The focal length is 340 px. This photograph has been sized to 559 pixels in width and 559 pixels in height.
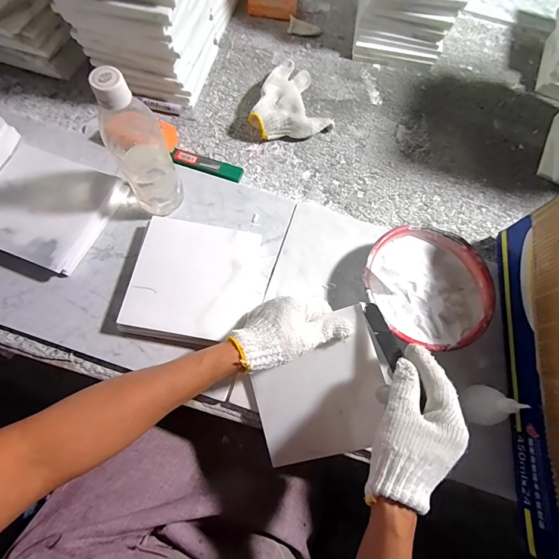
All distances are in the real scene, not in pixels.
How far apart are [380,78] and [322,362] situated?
54.4 cm

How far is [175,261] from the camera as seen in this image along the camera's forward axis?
0.441m

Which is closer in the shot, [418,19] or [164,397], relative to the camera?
[164,397]

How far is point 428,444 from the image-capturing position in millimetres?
284

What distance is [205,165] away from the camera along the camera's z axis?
0.528 m

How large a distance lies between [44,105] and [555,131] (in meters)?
0.884

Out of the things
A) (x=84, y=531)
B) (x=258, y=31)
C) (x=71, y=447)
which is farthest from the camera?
(x=258, y=31)

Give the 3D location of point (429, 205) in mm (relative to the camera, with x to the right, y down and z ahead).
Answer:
(242, -119, 543)

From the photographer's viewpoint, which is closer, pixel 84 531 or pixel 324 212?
pixel 84 531

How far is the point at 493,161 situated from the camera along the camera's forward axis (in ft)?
1.905

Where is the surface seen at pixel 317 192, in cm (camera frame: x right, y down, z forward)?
(6.1, -13.9, 53.8)

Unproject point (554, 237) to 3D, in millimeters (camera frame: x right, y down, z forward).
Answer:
(327, -50, 400)

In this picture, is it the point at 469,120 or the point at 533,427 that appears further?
the point at 469,120

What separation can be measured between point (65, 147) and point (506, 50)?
840mm

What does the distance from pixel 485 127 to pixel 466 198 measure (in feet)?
0.532

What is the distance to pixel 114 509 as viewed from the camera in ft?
1.357

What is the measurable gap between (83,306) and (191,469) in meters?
0.268

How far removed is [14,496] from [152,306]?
21.6 cm

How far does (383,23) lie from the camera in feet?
1.909

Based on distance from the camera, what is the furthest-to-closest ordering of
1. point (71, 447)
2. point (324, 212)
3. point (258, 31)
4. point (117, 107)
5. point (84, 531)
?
point (258, 31) > point (324, 212) > point (84, 531) > point (117, 107) > point (71, 447)

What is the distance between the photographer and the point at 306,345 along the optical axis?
0.363m

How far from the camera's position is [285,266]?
48.2 cm

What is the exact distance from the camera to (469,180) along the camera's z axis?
0.563 m
